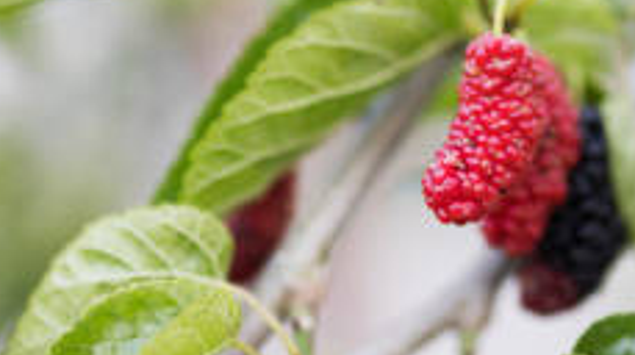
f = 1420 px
**Question:** Tell me the distance between the camera and the red mulberry at (x=542, y=176).
A. 3.6 cm
B. 7.5 cm
C. 15.9 cm
D. 33.6 cm
**Answer:** C.

**Question:** Give me the depth of the spot at pixel (x=597, y=203).
A. 36.8 cm
B. 17.0 cm
C. 7.9 cm
D. 3.6 cm
**Answer:** B.

**Question:** Tell me the distance from the viewpoint to the spot at pixel (x=181, y=226).
A. 14.6 cm
B. 7.5 cm
C. 28.2 cm
D. 54.6 cm
**Answer:** A.

**Question:** How much is the distance from the spot at pixel (x=486, y=126) to the red mulberry at (x=542, y=176)?
**Answer:** 2.3 cm

